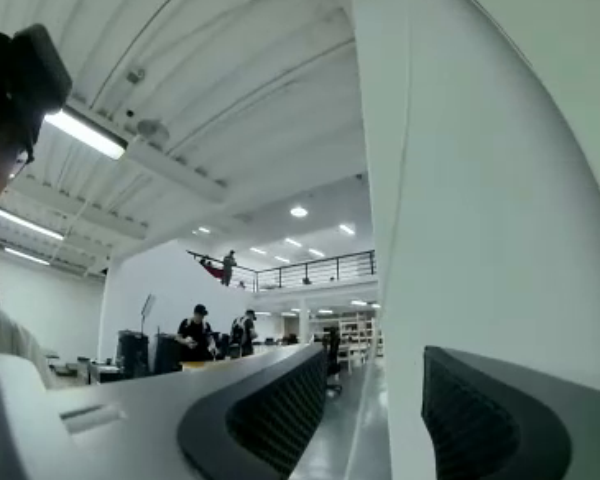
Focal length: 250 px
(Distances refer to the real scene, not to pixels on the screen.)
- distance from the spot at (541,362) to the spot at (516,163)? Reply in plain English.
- About 158 millimeters.
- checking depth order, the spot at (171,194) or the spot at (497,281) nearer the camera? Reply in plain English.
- The spot at (497,281) is closest.
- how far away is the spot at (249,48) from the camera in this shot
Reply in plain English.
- Roughly 1127 millimeters from the viewpoint.
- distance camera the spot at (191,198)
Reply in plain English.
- It's 2586 millimeters away.
